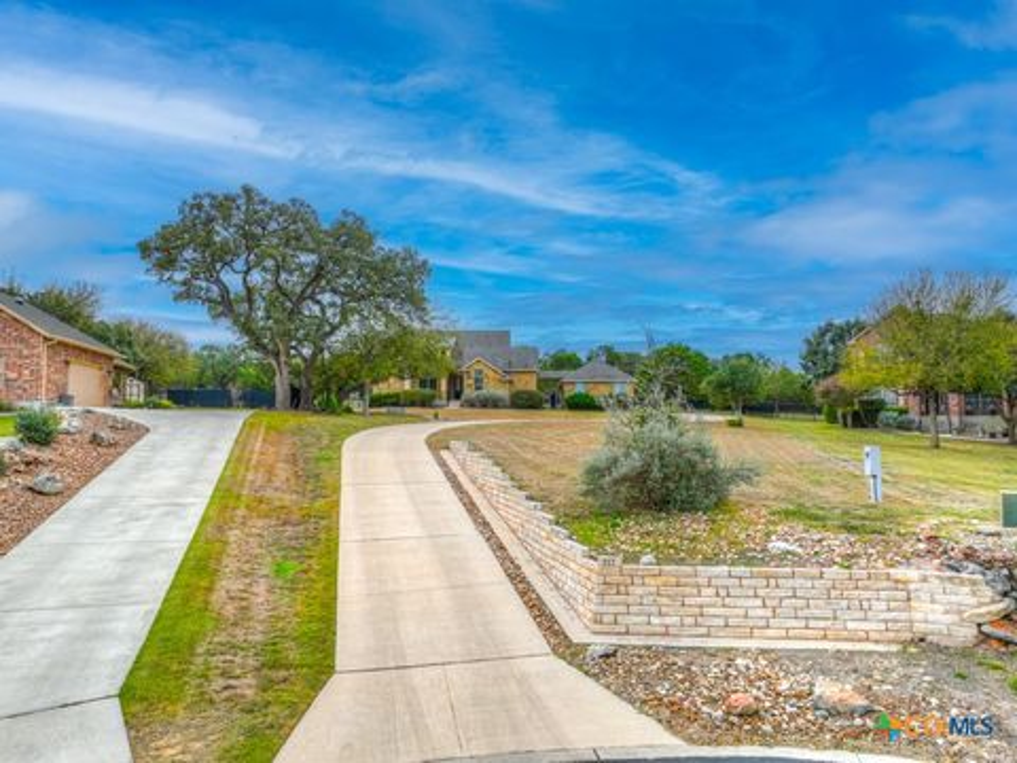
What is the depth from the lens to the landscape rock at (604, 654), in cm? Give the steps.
Edge pixels: (586, 653), (617, 652)
True span across the view ~ 29.2 cm
Apparent span = sqrt((617 - 586)**2 + (653 - 652)**2) = 31 px
Focal length ~ 660 px
Depth = focal length * true span / apparent span = 660 * 29.2 / 31 = 621.7 cm
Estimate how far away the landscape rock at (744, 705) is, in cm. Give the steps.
Edge pixels: (723, 704), (759, 704)
True span across the view ~ 28.5 cm
Apparent span = 759 - 723 = 36 px
Depth = focal length * true span / apparent span = 660 * 28.5 / 36 = 522.5 cm
